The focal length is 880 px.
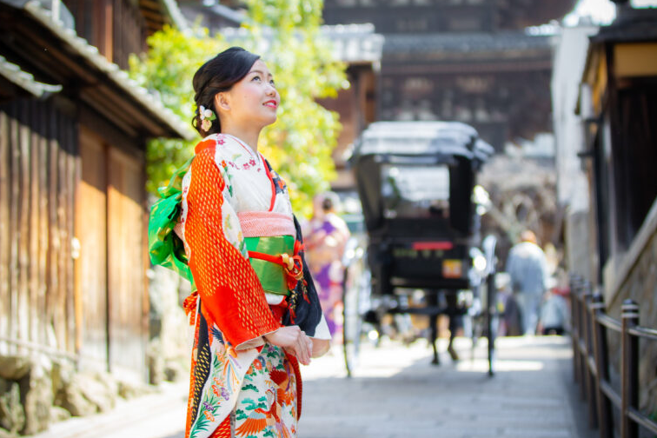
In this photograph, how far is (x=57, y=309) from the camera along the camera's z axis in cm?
797

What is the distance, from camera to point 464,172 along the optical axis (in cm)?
918

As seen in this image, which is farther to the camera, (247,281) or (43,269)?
(43,269)

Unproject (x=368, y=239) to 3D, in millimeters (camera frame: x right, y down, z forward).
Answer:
(431, 222, 9532)

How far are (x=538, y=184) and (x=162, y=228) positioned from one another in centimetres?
2494

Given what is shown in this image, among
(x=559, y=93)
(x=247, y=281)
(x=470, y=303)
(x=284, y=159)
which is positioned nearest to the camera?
(x=247, y=281)

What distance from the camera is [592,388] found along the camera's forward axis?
605cm

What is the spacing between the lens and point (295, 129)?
560 inches

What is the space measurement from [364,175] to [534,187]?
18319 millimetres

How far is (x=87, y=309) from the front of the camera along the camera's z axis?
874 cm

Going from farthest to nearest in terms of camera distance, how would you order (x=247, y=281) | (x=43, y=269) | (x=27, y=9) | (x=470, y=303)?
(x=470, y=303)
(x=43, y=269)
(x=27, y=9)
(x=247, y=281)

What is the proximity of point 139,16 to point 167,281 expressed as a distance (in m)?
5.91

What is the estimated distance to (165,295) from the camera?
11.2 m

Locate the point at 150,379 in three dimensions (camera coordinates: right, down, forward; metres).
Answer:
(-2.03, 1.83, 9.97)

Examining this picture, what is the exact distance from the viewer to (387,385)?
8.31 m

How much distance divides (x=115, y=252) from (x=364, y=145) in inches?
118

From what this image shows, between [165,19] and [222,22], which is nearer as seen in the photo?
[165,19]

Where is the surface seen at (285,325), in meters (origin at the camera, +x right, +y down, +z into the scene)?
(-0.15, 0.36, 2.97)

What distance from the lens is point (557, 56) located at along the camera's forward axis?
23.0 m

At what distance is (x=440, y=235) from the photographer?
9.26 m

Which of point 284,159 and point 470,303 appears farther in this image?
point 284,159

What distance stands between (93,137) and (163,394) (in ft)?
9.21

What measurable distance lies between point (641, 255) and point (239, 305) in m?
4.40
